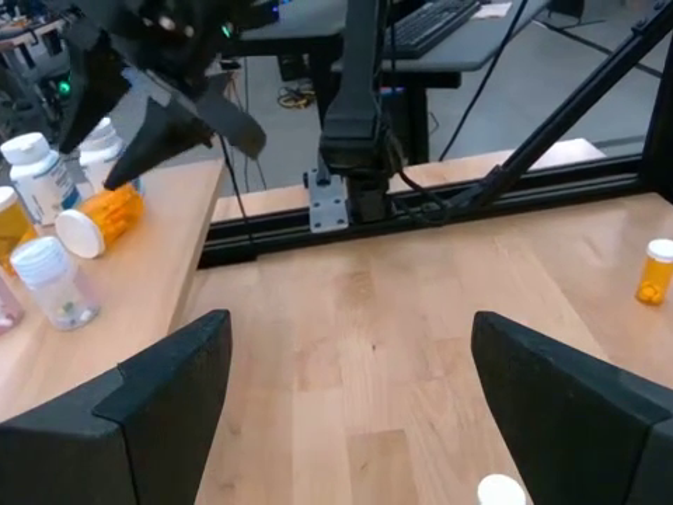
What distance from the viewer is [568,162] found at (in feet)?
2.24

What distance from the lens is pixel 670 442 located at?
5.6 centimetres

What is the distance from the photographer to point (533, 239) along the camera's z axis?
21.85 inches

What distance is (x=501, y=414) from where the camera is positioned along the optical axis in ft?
0.31

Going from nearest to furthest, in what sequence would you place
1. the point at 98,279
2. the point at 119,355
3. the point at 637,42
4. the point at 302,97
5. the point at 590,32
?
the point at 119,355 → the point at 98,279 → the point at 637,42 → the point at 302,97 → the point at 590,32

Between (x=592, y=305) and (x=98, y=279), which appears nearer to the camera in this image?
(x=98, y=279)

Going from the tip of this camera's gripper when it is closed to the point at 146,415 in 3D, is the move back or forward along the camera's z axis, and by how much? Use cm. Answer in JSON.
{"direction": "back", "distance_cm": 4.7}

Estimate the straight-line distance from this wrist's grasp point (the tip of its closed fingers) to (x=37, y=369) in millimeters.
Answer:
267

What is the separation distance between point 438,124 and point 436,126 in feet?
0.13

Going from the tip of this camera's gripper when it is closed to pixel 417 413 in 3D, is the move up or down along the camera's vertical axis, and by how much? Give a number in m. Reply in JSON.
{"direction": "down", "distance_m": 0.116}

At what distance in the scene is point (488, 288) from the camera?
0.50 metres

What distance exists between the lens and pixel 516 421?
0.293ft

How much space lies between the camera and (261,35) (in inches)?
43.84

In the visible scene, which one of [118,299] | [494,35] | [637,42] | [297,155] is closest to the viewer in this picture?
[118,299]

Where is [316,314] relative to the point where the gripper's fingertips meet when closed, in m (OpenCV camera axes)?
(-0.027, 0.049, 0.390)

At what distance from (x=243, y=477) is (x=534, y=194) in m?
0.48

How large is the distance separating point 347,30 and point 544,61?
3.78 metres

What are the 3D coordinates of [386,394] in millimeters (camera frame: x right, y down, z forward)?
(43, 127, 406)

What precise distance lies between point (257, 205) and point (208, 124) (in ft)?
1.44

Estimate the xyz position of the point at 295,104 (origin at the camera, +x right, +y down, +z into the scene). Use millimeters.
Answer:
(-339, -1187, 3642)

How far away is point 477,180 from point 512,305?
0.784 feet

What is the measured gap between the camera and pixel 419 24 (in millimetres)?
1186

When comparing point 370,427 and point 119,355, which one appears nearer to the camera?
point 119,355

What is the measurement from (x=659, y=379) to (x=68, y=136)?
49.8cm

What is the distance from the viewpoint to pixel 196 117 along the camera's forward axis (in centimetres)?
28.3

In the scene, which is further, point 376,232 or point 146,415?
point 376,232

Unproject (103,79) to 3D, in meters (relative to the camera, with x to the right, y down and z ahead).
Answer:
(-0.164, -0.121, 0.307)
